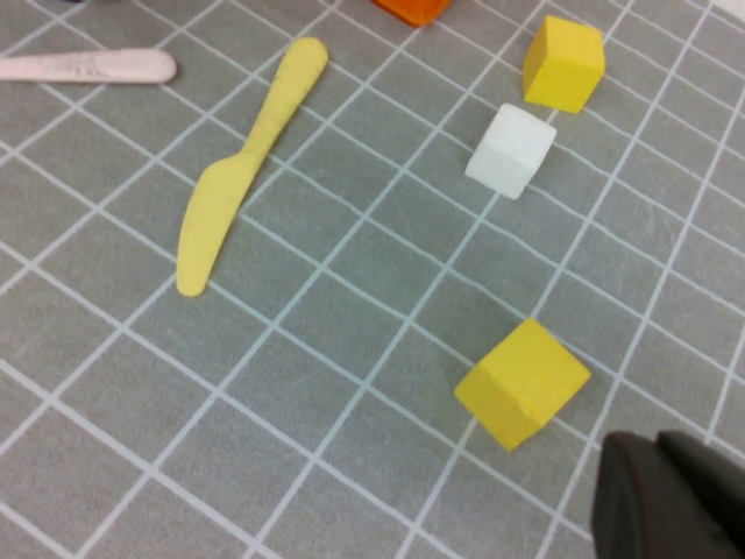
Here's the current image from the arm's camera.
Query: If the yellow cube at (x=522, y=383) is nudged a bit to the right in the camera view, does the horizontal gap between it and the yellow knife at (x=249, y=162) shrink?
[1] yes [2] no
Result: 2
Query: In a left-to-right scan of the image, is the yellow knife at (x=249, y=162) met after or before the midpoint?
[1] after [2] before
Result: 2
